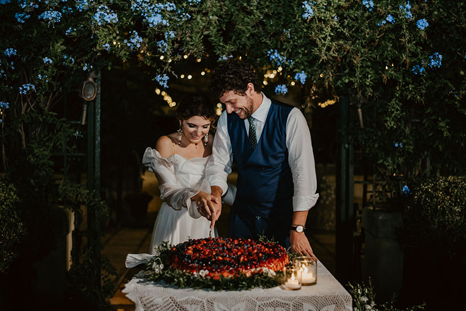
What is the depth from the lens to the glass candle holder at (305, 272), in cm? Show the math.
Opposite edges: (304, 256), (304, 285)
Real size parallel to the image plane ≈ 14.5 cm
Apparent size = 285 − 256 = 29 px
Focal length ≈ 500 px
Distance from the camera = focal length × real size / apparent size = 500 × 14.5 / 29 = 250.0 cm
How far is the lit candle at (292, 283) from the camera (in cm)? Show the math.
Opposite edges: (284, 283), (301, 283)
Real size parallel to the image plane ≈ 8.1 cm
Apparent size = 301 − 284 = 17 px
Distance from the camera = focal length × real size / apparent size = 500 × 8.1 / 17 = 238.2 cm
